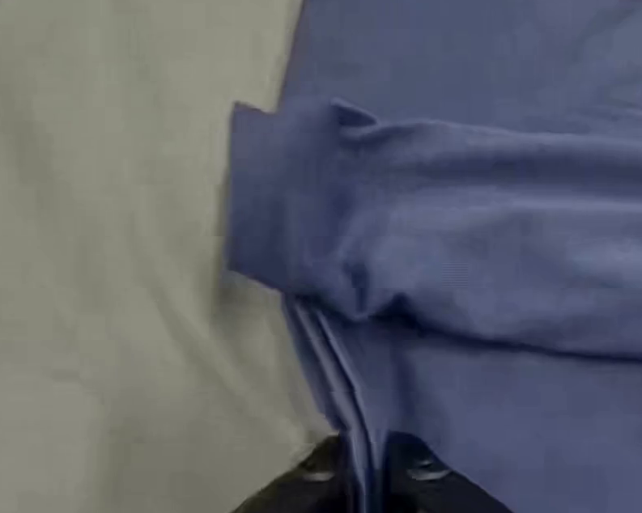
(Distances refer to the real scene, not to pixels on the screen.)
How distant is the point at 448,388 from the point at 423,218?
58mm

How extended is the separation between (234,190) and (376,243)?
4.9 cm

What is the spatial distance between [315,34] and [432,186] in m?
0.084

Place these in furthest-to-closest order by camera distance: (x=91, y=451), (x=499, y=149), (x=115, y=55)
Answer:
(x=115, y=55) > (x=499, y=149) > (x=91, y=451)

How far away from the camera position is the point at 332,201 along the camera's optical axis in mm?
154

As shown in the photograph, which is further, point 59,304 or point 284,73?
point 284,73

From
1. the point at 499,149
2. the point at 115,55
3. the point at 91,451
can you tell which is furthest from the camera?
the point at 115,55

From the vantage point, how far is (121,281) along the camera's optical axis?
139 mm

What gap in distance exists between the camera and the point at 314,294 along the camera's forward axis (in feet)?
0.473

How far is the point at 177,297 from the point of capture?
13.7cm

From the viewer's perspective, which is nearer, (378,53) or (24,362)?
(24,362)

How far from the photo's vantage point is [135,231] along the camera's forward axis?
0.145 m

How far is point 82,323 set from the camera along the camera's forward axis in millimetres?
133

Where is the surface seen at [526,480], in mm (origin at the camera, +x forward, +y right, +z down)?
(140, 71, 80)

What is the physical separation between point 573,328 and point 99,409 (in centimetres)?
15.2

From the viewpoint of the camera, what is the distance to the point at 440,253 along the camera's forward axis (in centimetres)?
14.7

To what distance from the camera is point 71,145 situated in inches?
6.39

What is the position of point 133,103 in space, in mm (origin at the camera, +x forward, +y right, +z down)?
(168, -75, -60)

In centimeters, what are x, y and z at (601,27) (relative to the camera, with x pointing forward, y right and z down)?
(17.1, 13.0, -10.7)

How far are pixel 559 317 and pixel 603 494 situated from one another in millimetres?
74

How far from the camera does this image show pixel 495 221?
0.148 meters

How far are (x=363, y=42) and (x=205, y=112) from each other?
0.235 feet
